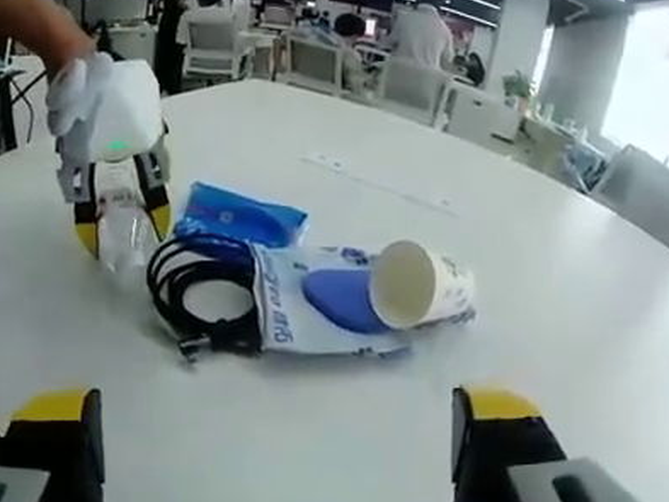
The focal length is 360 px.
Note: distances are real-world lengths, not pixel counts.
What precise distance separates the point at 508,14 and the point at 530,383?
19.046 feet

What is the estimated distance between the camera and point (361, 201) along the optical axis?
0.525 meters

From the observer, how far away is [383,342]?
11.39 inches

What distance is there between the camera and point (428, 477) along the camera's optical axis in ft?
0.690

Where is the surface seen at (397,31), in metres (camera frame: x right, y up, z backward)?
(0.525, 1.594, -2.270)

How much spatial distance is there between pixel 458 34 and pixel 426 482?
597.2cm

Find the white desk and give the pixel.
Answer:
(610, 349)

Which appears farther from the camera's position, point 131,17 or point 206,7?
point 131,17

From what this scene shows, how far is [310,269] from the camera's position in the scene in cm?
33.4

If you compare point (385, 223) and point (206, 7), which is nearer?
point (385, 223)

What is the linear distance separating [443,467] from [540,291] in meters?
0.315

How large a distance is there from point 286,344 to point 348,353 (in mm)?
51

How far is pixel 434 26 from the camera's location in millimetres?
2147

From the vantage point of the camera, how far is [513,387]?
293 millimetres

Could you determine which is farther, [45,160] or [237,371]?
[45,160]

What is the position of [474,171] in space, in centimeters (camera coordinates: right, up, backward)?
(33.4, 18.3, -78.9)

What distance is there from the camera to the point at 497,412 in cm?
9.7

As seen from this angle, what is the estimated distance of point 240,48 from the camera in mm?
2644
